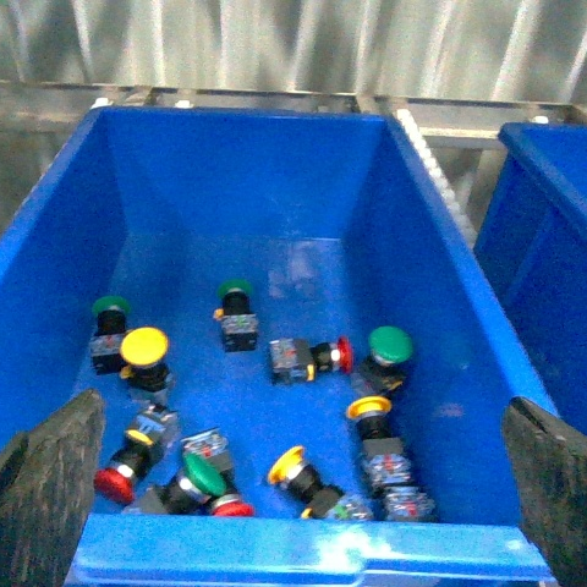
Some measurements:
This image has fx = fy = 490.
How far are the gripper fingertips from the source bin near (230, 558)? 12.6 cm.
Which is nearer to the fingers' tips: the yellow button near (146, 347) or the green button near (206, 476)? The green button.
In tool terms, how much left/right and up/down until the tool tip points at the red button near (113, 486)? Left: 11.0 cm / down: 21.9 cm.
The red button near (113, 486): still ahead of the fingertips after they advance 9 cm in the direction they face? Yes.
